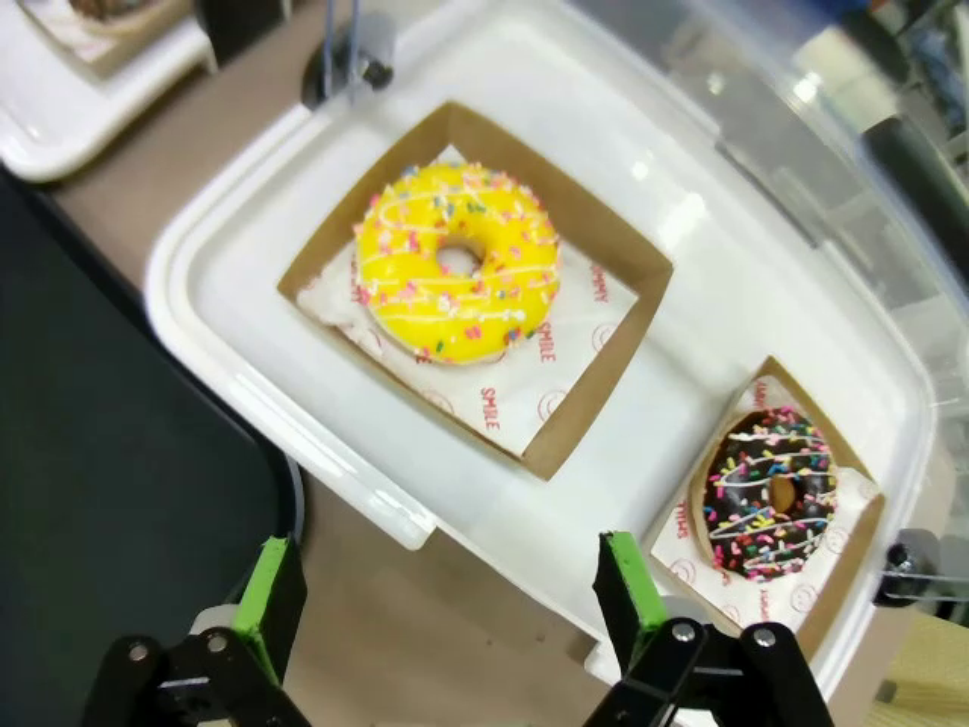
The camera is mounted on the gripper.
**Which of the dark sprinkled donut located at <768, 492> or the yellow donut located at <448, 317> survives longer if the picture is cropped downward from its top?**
the dark sprinkled donut

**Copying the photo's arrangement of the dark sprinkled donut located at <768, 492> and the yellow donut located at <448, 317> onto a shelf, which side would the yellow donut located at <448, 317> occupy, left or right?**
left

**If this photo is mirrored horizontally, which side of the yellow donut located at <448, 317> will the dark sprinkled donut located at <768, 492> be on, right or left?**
left

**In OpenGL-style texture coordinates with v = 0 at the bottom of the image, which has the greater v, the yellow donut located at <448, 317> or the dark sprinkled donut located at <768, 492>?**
the yellow donut

